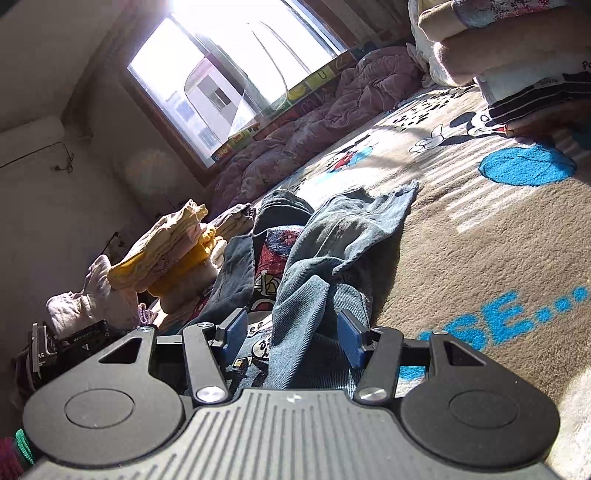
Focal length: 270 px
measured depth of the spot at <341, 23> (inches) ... 50.8
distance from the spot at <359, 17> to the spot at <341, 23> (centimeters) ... 13.0
